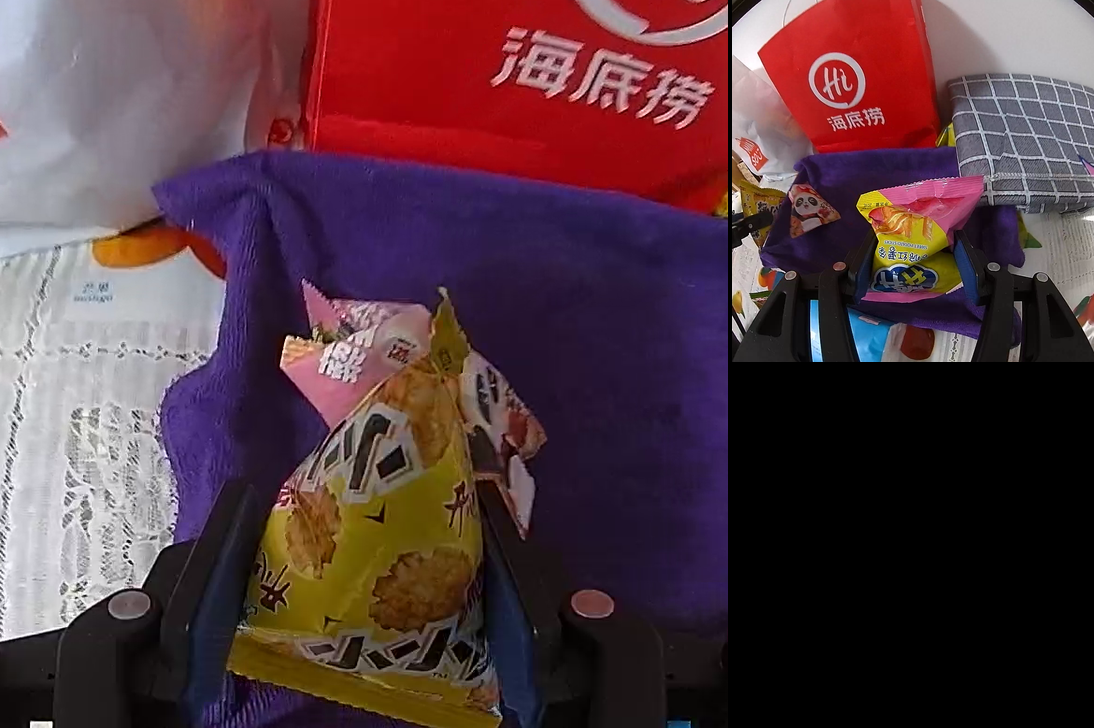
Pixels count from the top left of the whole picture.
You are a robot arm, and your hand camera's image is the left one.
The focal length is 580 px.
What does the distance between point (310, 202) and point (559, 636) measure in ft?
0.600

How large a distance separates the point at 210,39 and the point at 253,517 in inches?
6.35

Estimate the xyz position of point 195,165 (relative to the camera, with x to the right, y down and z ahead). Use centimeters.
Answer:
(-6.6, -7.7, 20.7)

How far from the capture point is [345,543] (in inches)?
3.32

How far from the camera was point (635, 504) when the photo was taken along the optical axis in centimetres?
20.2

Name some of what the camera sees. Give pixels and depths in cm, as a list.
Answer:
- purple towel [630, 374]: 22.9 cm
- yellow cracker bag [379, 542]: 8.2 cm
- pink panda snack packet [341, 346]: 16.1 cm

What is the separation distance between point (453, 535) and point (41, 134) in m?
0.164

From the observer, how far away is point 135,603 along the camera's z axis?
0.239 feet

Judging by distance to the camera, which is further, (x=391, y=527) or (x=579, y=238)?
(x=579, y=238)

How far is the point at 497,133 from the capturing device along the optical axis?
0.710 ft

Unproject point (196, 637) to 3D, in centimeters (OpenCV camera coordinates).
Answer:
(-2.3, 3.7, 6.9)

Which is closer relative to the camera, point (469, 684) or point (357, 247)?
point (469, 684)

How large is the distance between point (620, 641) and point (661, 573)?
0.509 ft

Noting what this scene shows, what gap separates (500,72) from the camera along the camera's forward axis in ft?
0.618

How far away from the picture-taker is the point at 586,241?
0.242 meters

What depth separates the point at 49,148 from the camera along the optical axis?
156 mm

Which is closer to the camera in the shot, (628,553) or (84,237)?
(628,553)

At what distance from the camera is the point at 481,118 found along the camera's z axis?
0.687ft
